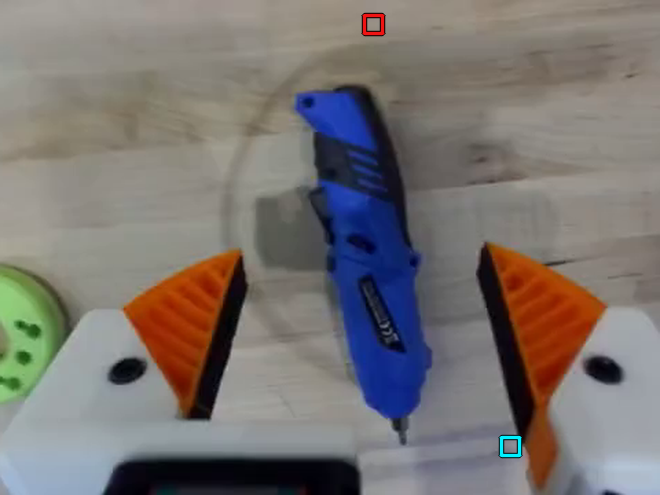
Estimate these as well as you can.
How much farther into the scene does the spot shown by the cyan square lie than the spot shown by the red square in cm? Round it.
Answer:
about 5 cm
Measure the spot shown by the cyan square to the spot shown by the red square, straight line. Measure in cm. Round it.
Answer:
about 30 cm
